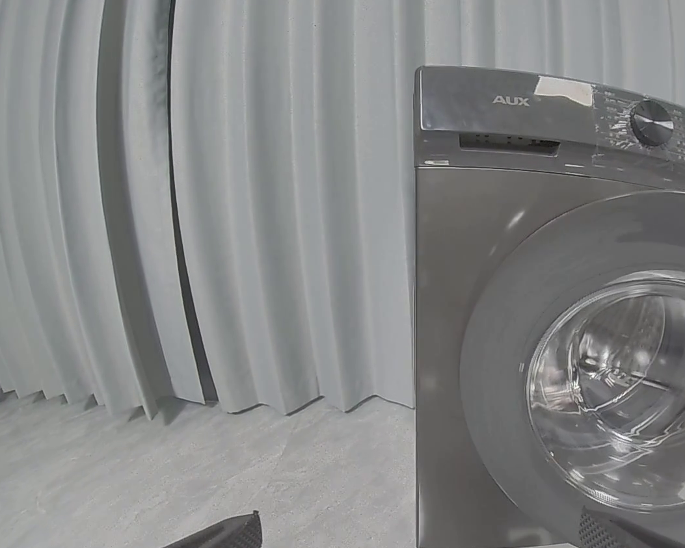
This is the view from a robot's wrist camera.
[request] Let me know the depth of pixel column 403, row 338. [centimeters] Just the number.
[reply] 99.9
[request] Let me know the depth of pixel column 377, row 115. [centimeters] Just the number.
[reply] 91.1
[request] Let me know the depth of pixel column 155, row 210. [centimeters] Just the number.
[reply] 101.8
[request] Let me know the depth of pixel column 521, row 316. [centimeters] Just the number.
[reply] 38.0
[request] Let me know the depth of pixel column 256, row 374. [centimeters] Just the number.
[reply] 114.0
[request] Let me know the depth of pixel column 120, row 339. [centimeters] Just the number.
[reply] 102.0
